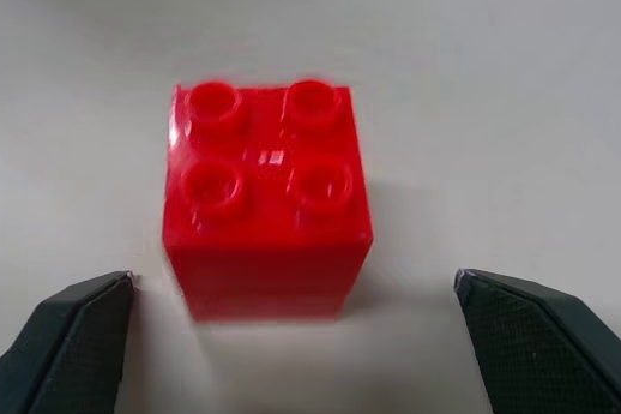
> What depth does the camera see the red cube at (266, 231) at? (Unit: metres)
It's 0.075 m away.
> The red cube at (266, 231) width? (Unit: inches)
About 1.3 in, judging by the image.
